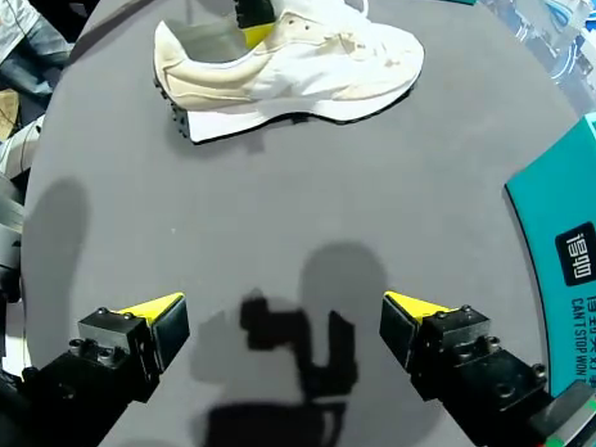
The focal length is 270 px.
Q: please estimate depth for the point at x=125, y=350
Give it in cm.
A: About 6.2 cm from the camera.
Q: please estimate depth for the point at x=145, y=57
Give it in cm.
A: Its depth is about 30.8 cm.
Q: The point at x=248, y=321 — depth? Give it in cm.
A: About 21.3 cm.
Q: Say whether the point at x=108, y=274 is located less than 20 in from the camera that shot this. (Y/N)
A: Y
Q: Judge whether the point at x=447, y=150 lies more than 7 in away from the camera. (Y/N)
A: Y
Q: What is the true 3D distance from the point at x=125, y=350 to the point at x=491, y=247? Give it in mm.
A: About 300 mm.
